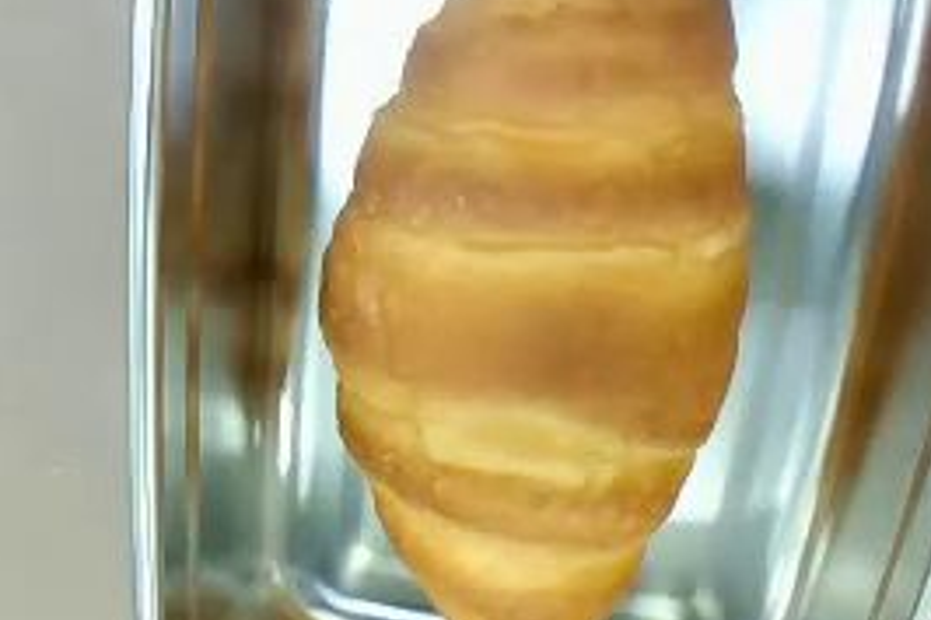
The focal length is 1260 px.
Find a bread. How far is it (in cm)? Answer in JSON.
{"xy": [533, 274], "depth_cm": 18.0}
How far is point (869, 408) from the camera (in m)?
0.216
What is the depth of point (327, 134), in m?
0.220
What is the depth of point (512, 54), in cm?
18.0
